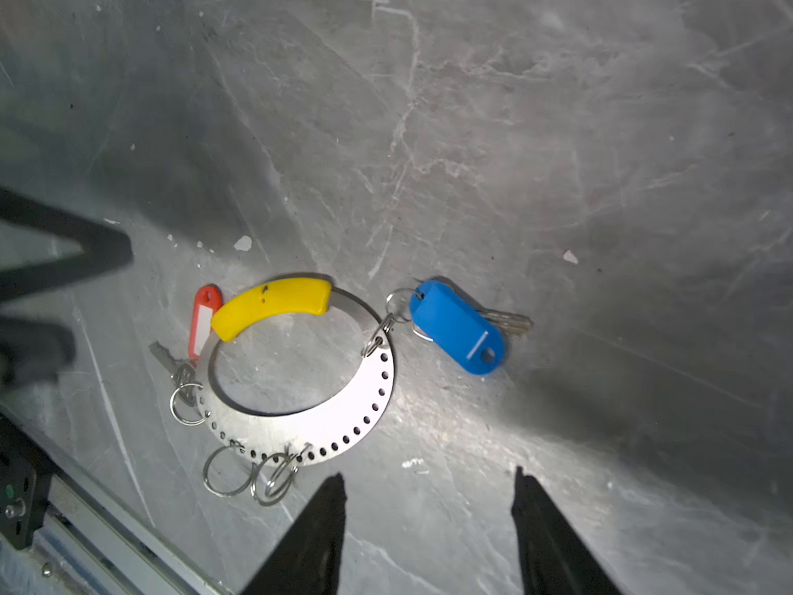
Query: Could you check whether the blue tag located at (447, 318) is right or left of the gripper in this image?
[a] left [b] right
Result: [b]
Query: The blue tag located at (447, 318) stays put; if you carried the red tag located at (208, 300) there, would you move it right or left across the image?
[a] right [b] left
Result: [a]
